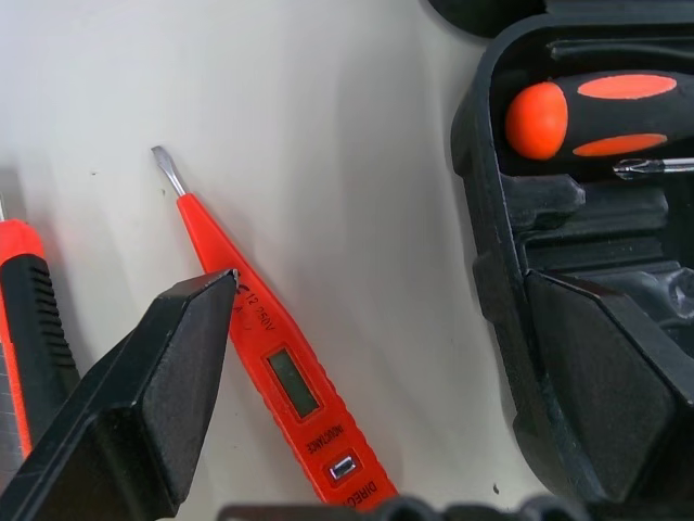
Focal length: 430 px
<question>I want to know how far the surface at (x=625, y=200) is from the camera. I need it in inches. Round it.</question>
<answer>approximately 5in</answer>
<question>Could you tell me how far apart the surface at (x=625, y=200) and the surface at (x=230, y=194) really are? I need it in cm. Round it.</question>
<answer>approximately 12cm</answer>
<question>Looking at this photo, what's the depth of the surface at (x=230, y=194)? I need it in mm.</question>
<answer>approximately 124mm</answer>
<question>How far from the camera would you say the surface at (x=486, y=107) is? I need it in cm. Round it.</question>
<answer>approximately 12cm</answer>
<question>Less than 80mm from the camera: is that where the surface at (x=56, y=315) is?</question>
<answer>nope</answer>
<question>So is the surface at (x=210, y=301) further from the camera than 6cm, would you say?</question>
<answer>yep</answer>
